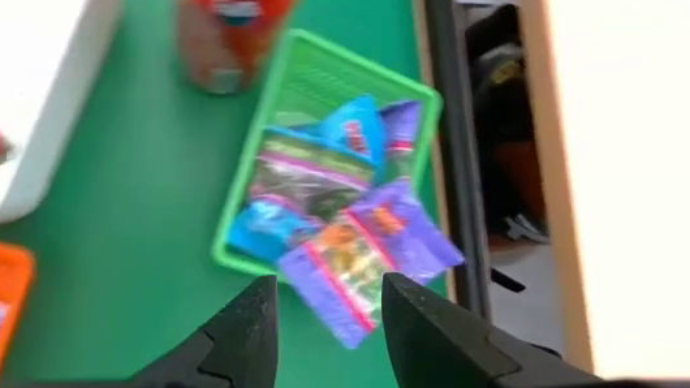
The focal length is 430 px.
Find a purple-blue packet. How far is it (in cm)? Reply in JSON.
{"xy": [382, 237], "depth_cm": 25.8}
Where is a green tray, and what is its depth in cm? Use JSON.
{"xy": [323, 74], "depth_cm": 28.9}
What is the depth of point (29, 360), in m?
0.266
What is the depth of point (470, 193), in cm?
34.5
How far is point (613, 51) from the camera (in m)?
0.382
